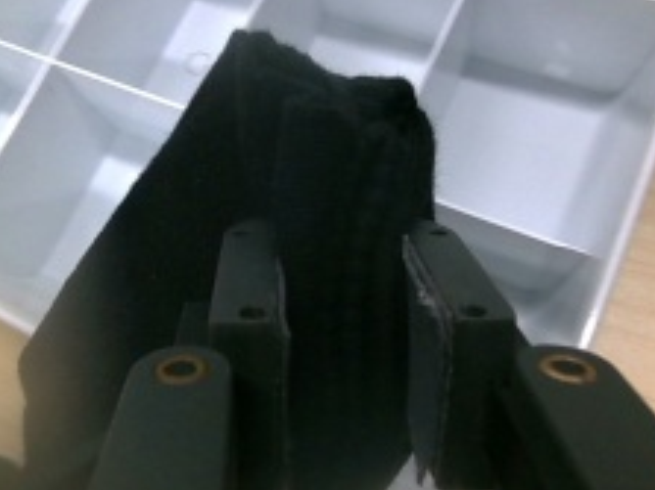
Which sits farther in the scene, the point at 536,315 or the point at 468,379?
the point at 536,315

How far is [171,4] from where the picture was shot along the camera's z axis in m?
0.264

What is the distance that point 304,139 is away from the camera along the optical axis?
0.092 m

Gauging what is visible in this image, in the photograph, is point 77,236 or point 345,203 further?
point 77,236

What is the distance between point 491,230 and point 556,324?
0.030 metres

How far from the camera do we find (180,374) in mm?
69

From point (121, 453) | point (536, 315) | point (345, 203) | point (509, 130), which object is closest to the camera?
point (121, 453)

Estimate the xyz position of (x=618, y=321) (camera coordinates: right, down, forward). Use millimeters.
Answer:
(96, 25, 221)

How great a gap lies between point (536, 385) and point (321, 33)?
222 mm

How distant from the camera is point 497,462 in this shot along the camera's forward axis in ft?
0.248

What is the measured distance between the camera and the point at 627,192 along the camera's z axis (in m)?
0.163

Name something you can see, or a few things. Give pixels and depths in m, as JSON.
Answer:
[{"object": "folded black sock", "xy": [318, 165], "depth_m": 0.092}]

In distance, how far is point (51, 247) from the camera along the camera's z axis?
24.9 centimetres

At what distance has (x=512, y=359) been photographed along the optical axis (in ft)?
0.242

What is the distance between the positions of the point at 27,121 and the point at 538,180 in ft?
0.597

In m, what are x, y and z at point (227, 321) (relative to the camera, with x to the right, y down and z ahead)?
(-0.012, 0.009, 0.073)

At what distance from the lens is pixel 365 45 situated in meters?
0.259

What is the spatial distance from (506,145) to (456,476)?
182 mm
